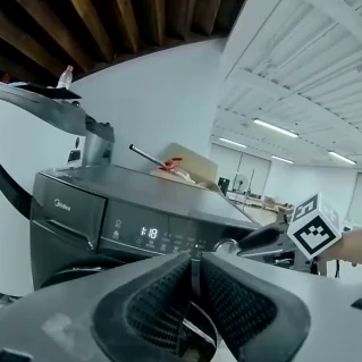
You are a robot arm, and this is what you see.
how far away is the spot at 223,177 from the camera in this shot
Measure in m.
I'd estimate 5.770 m.

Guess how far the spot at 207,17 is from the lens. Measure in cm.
121.9 cm.

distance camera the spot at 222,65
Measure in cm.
The camera is 183.1 cm from the spot at 222,65.

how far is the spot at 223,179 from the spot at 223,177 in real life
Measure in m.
It's about 0.099 m.

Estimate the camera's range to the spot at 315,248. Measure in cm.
Its depth is about 21.8 cm.

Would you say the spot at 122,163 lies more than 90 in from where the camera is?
No

